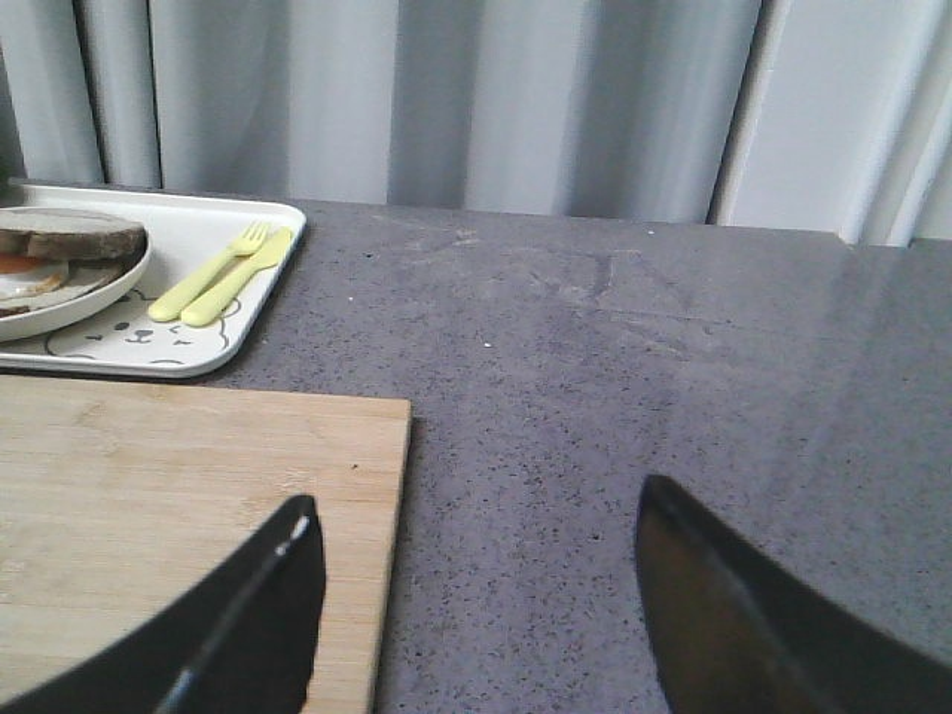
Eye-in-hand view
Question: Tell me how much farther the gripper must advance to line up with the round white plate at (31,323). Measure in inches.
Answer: 13.3

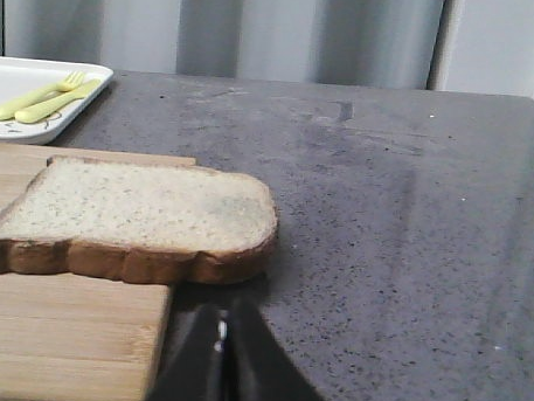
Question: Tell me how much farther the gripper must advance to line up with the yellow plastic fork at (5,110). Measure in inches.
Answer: 15.8

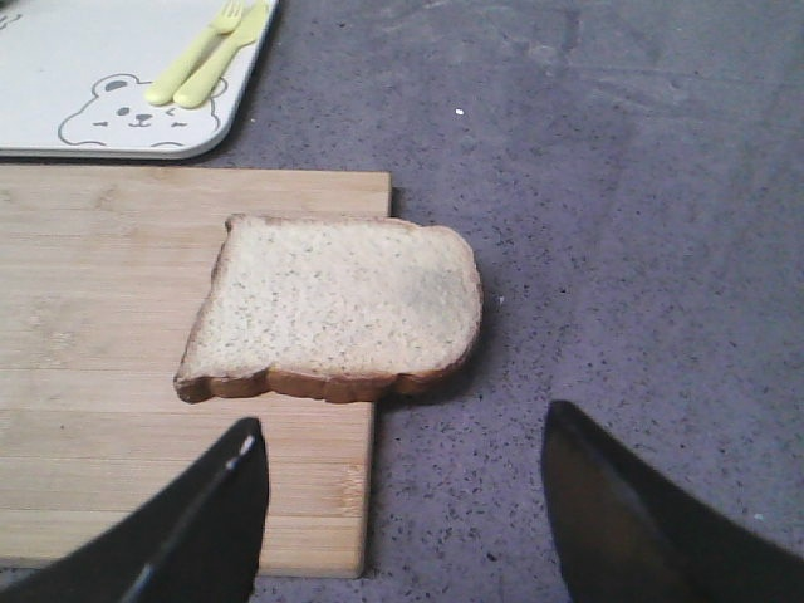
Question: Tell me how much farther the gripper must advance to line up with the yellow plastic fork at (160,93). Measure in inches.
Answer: 15.2

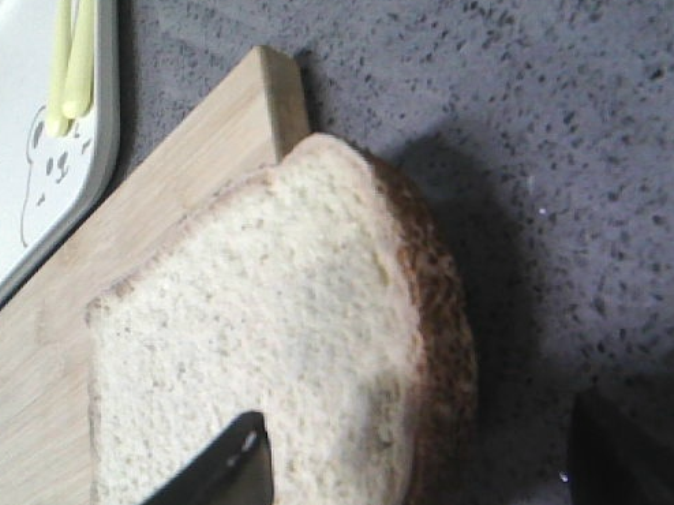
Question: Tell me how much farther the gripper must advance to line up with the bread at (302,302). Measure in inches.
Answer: 1.7

